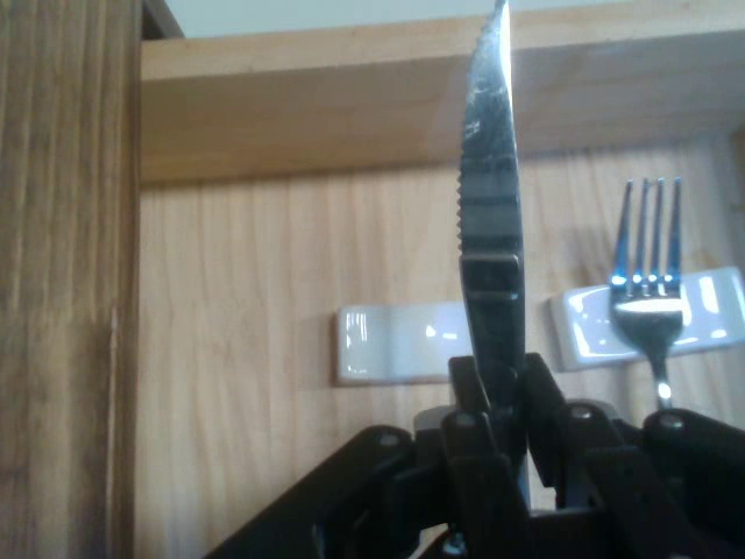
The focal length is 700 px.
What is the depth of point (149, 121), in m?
0.266
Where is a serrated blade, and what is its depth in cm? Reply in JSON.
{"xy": [490, 224], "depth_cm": 16.3}
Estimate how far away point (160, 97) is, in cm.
25.1
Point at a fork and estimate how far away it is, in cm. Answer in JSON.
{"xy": [645, 303], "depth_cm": 27.9}
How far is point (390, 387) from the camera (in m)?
0.297
